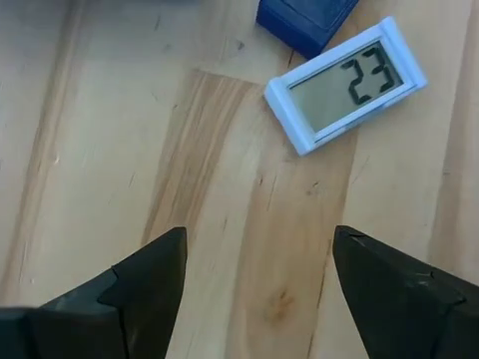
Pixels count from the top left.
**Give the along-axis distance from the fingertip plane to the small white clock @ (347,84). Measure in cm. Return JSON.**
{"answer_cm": 4.9}

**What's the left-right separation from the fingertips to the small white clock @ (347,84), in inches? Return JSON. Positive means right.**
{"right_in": 1.5}

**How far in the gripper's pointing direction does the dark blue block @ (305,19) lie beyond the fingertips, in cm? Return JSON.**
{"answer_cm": 5.5}

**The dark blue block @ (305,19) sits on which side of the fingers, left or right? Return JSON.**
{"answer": "right"}

